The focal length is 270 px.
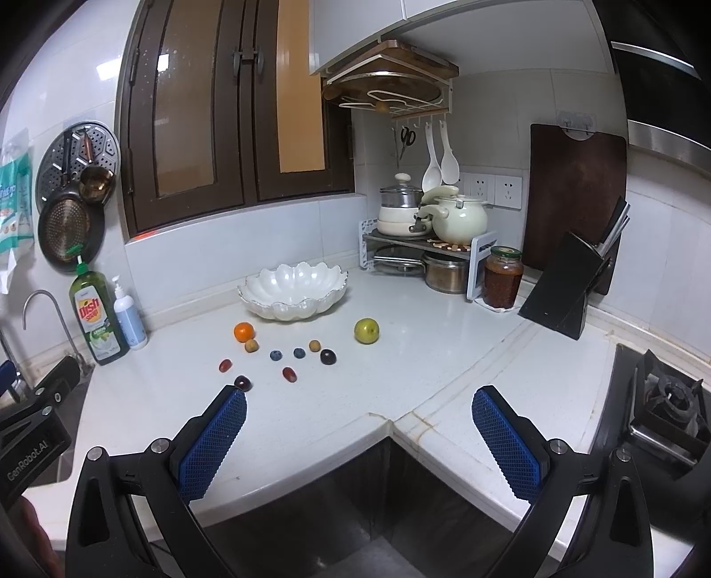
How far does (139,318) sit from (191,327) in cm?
14.7

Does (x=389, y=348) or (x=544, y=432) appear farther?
(x=389, y=348)

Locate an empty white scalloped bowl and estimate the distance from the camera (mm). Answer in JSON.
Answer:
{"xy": [293, 291], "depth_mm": 760}

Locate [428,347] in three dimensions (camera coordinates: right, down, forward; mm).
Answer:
(133, 80, 511)

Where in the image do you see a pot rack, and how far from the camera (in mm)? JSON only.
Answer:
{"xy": [426, 248], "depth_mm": 696}

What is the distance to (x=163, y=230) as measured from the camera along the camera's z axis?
0.573 meters

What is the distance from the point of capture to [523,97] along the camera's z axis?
45.7cm

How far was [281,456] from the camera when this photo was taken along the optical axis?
11.95 inches

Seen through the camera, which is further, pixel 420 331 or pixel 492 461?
pixel 420 331

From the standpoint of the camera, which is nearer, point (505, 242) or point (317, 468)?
point (317, 468)

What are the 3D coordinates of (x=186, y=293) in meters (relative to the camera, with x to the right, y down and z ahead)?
(-0.479, -0.035, 0.651)

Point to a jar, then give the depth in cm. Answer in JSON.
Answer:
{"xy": [502, 277], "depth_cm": 58.8}

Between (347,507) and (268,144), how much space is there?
3.109 ft

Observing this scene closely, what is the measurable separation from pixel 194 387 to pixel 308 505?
0.928 ft

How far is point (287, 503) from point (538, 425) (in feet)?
1.220

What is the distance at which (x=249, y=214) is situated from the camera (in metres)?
0.689

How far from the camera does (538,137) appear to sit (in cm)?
47.2

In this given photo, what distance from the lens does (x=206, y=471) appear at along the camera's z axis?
68mm

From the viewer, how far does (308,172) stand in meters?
0.805

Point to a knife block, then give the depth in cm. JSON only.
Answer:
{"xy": [573, 284], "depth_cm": 45.3}

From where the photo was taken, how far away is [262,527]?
284 mm

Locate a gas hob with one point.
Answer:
(667, 400)

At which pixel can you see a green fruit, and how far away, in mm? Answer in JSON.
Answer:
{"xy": [366, 330], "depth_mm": 512}
